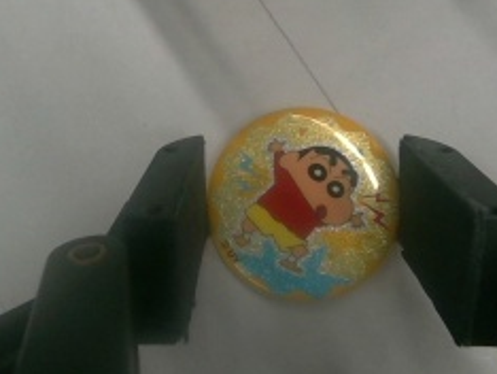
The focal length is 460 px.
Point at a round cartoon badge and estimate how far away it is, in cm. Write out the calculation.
Position in the image: (302, 192)
Edges: (302, 109), (302, 298)
Apparent size = 298 - 109 = 189 px
Actual size: about 4.3 cm
Distance = focal length * actual size / apparent size = 460 * 4.3 / 189 = 10.5 cm
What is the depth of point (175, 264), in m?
0.068
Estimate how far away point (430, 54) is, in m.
0.116
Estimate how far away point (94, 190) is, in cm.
11.3
